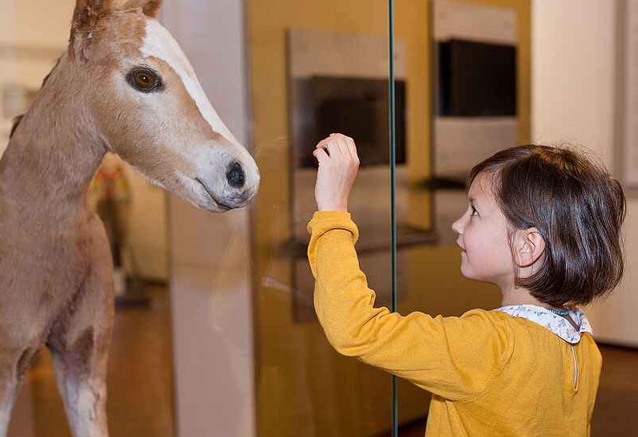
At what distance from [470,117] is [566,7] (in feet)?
3.31

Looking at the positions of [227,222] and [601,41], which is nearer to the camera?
[227,222]

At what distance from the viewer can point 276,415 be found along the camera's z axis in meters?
0.96

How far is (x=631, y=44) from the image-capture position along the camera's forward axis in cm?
196

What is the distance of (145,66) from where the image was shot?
2.19ft

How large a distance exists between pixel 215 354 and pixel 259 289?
105 mm

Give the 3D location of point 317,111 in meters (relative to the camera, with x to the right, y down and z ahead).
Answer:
(0.00, -0.15, 0.92)

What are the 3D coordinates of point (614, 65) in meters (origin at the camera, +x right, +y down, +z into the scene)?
(0.97, -0.50, 2.13)

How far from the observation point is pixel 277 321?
929 mm

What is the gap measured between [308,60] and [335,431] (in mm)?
601

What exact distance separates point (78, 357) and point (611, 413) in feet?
6.34

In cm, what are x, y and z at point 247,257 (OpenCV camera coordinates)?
(-10, 5, 87)

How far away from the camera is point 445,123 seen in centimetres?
163

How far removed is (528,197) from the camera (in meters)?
0.82

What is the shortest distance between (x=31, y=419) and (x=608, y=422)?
1894mm

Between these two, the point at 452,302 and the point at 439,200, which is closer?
the point at 452,302

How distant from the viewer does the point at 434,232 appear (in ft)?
4.76

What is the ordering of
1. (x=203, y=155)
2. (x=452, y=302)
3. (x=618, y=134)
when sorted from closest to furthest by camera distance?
(x=203, y=155)
(x=452, y=302)
(x=618, y=134)

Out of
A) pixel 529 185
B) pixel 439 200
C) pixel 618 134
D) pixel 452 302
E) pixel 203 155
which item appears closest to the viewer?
pixel 203 155

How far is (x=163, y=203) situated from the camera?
79cm

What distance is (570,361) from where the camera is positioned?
2.77ft

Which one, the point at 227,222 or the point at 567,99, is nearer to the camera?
the point at 227,222

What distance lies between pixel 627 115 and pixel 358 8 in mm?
1456
